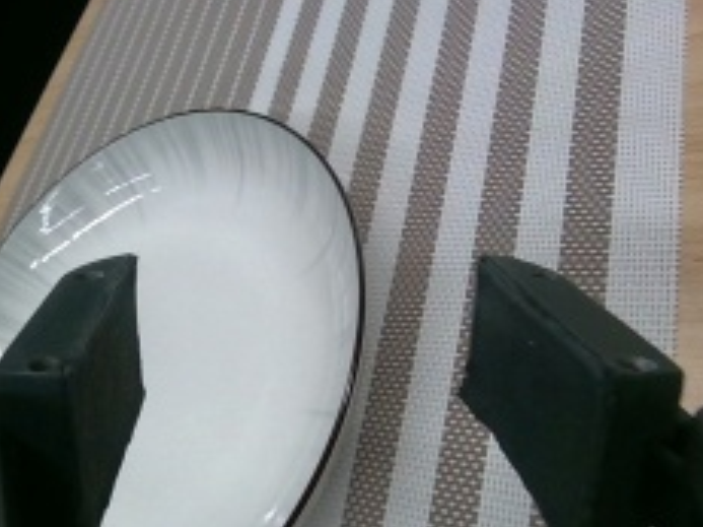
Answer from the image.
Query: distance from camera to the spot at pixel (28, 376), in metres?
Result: Approximately 0.07 m
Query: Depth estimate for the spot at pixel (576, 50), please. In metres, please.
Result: Approximately 0.21 m
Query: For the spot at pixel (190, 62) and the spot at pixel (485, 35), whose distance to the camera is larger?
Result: The spot at pixel (190, 62)
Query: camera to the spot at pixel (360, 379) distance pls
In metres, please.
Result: Approximately 0.19 m
